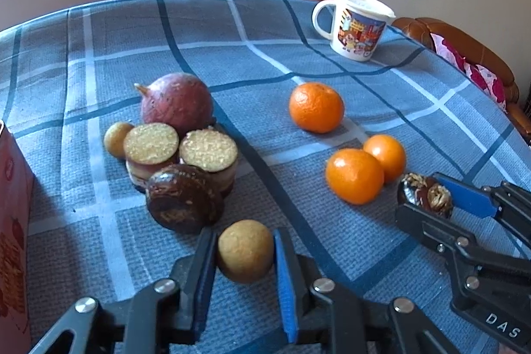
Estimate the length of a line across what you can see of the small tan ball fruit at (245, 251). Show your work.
Real span: about 2.8 cm
Opposite edges: (245, 219), (245, 284)
Apparent span = 284 - 219 = 65 px
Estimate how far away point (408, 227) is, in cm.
13.3
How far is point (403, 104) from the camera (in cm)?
29.4
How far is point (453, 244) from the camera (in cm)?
10.0
